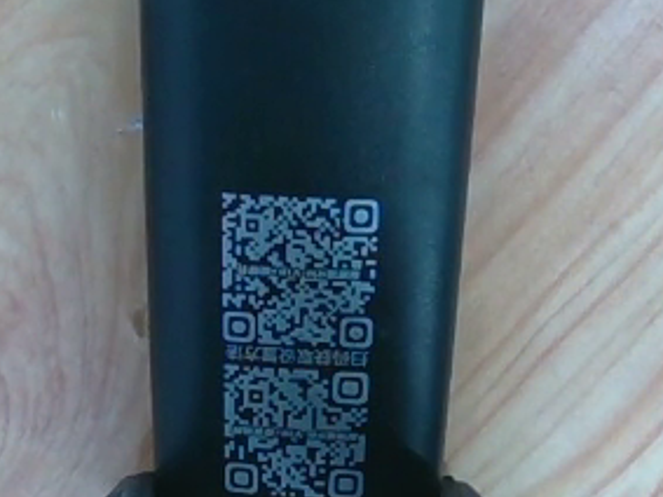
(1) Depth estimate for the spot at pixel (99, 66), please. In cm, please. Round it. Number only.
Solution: 13
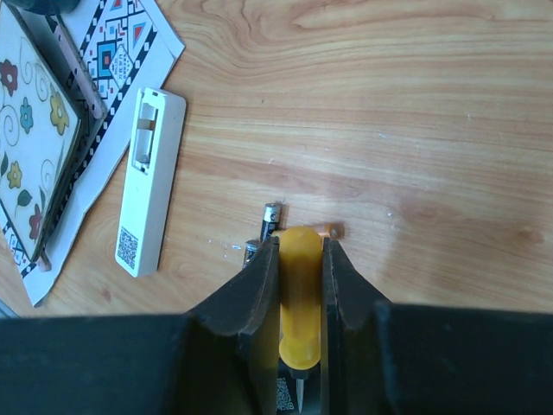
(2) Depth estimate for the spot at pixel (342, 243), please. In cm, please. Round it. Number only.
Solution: 21
